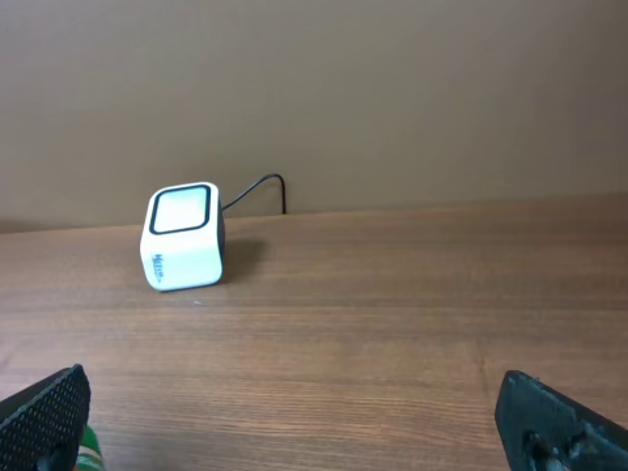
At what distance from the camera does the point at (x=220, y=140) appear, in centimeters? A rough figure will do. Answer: approx. 60 centimeters
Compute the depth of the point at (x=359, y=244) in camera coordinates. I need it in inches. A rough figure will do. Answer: approx. 21 inches
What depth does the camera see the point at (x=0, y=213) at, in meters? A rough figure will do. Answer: approx. 0.71 meters
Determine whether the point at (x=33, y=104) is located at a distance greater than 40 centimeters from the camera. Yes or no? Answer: yes
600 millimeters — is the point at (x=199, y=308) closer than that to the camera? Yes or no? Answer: yes
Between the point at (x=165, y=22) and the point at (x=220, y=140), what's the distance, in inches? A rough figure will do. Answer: approx. 6 inches
